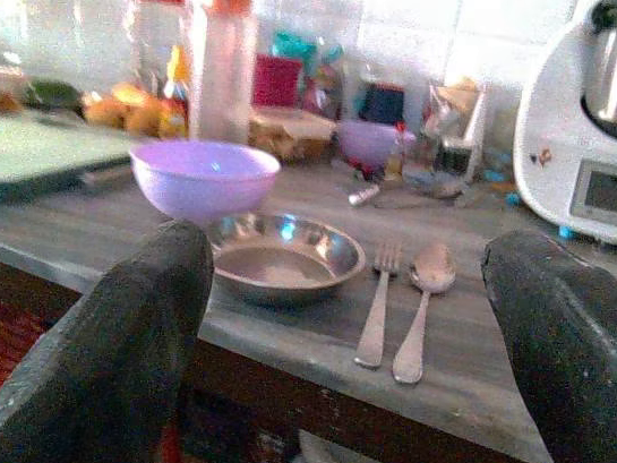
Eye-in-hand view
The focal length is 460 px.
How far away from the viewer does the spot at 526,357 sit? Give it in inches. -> 3.2 in
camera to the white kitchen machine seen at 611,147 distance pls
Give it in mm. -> 626 mm
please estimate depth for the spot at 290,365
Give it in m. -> 0.313 m
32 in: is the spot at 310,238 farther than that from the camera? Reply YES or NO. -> NO
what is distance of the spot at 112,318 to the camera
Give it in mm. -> 65 mm
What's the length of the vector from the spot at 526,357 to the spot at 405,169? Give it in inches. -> 29.2 in
